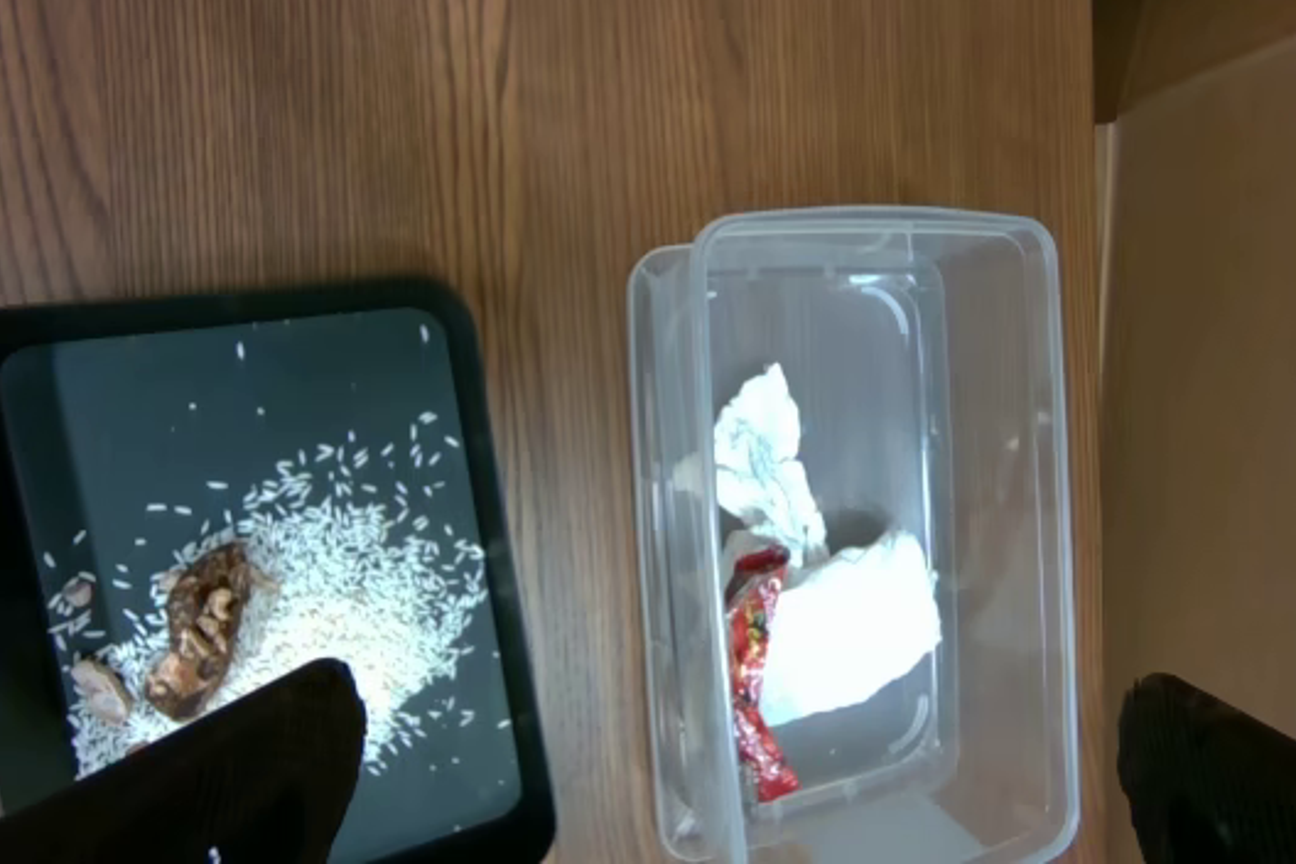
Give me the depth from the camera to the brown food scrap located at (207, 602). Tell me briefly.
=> Approximately 32 cm.
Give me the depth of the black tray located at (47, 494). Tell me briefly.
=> Approximately 31 cm.
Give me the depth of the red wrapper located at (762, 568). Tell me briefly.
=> Approximately 38 cm.
